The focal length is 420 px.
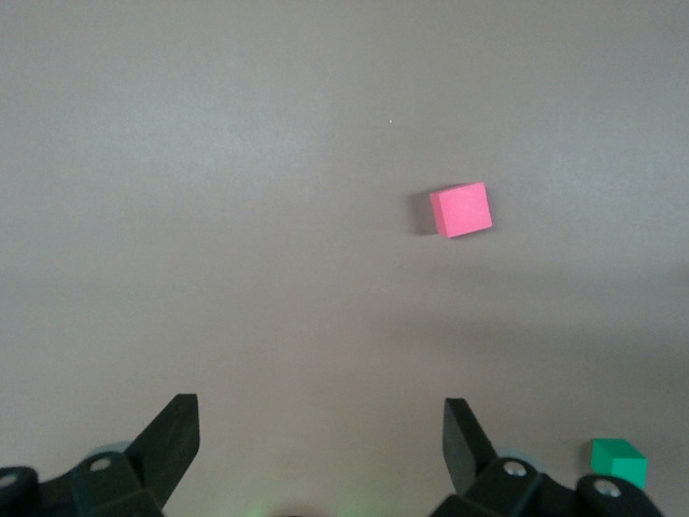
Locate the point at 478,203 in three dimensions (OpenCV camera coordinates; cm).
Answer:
(16.8, -7.7, 53.6)

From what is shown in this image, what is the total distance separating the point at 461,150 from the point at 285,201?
25.8cm

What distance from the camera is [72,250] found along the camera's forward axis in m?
0.616

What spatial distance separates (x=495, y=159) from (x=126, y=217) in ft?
1.762

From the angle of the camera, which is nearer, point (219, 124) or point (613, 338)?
point (219, 124)

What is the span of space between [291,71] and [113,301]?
0.427 metres

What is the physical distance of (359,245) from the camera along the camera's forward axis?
1.990 ft

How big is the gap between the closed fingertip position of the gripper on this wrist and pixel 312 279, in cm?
45.5

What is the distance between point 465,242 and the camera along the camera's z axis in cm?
60.3

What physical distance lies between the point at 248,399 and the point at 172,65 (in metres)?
0.498

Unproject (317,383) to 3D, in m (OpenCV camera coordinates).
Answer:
(-0.047, 0.186, 0.642)

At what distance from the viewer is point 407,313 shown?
0.622 m

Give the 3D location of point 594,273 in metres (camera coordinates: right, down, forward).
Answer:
(0.361, 0.014, 0.606)

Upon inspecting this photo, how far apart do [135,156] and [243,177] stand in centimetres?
15.9

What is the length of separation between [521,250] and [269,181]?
37.6 centimetres

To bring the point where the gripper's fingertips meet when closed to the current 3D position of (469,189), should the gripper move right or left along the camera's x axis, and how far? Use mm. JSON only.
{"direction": "right", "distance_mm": 167}

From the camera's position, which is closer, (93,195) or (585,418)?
(93,195)

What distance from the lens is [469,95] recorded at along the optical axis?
1.871 feet

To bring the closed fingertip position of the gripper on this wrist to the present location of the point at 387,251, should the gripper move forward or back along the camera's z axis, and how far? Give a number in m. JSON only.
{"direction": "forward", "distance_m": 0.443}

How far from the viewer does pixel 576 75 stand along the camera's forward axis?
0.563m

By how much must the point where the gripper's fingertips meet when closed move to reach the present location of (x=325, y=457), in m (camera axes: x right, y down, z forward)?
(-0.025, 0.247, 0.497)

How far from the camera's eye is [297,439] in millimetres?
658

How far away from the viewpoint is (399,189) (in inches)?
23.33

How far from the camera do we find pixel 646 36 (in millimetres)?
553
